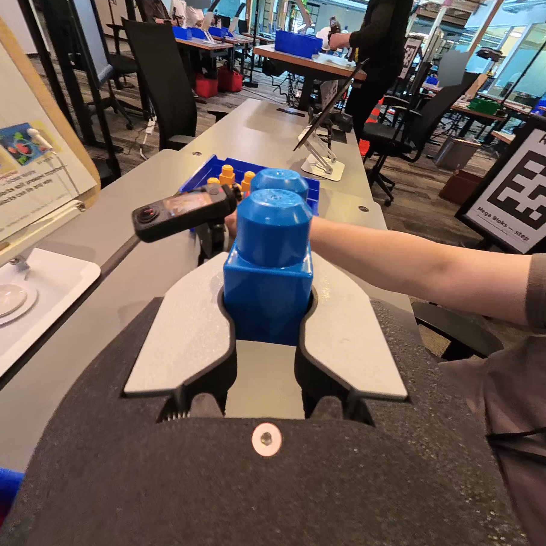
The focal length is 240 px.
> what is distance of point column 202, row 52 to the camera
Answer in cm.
about 369.2 cm
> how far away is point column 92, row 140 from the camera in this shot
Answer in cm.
about 214.8 cm
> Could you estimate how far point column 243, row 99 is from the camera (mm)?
about 4334 mm
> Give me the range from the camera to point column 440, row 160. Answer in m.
about 3.644 m
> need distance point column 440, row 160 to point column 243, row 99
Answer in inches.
about 135.9 in
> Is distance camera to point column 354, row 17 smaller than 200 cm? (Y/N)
N
